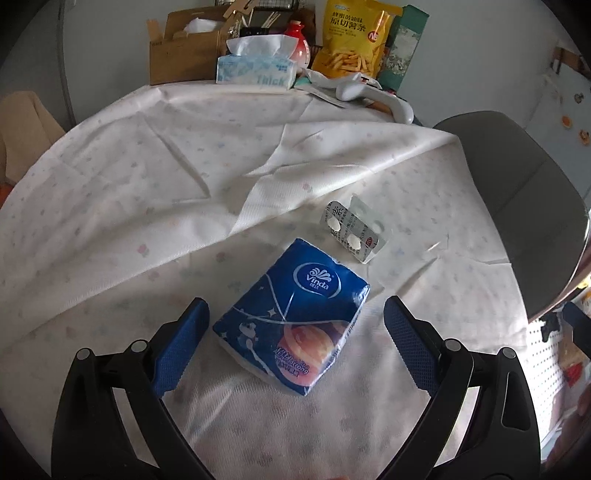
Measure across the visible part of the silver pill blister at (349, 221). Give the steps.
Actual span ≈ 4.4 cm
Opposite edges: (329, 202), (380, 250)
Span in pixels = √((380 − 329)² + (250 − 202)²) = 70 px
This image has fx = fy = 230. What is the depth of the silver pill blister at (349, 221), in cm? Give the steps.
Depth = focal length × actual span / span in pixels = 230 × 4.4 / 70 = 14.5 cm
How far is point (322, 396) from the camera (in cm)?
9.7
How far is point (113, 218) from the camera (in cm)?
13.4
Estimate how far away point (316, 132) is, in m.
0.224
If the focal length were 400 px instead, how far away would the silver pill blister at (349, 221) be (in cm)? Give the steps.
Depth = focal length × actual span / span in pixels = 400 × 4.4 / 70 = 25.1 cm
